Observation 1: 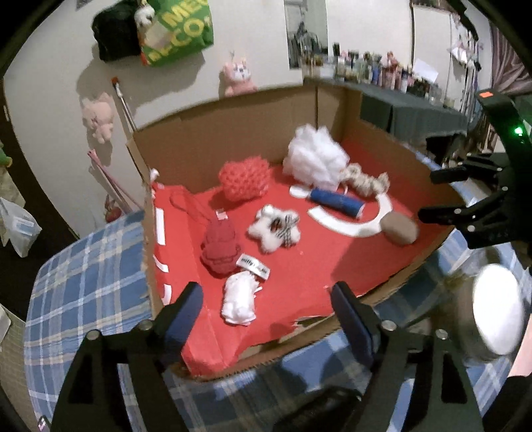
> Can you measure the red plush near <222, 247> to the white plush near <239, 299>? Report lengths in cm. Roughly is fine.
roughly 6cm
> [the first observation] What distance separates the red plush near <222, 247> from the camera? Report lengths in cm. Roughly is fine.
roughly 20cm
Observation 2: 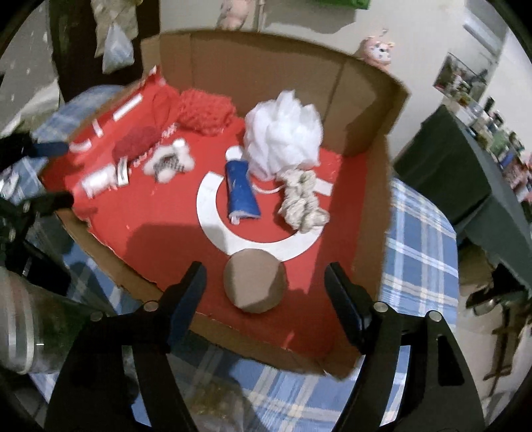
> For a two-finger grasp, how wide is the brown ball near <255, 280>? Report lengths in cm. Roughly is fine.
roughly 5cm
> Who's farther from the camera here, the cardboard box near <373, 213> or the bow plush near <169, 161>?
the bow plush
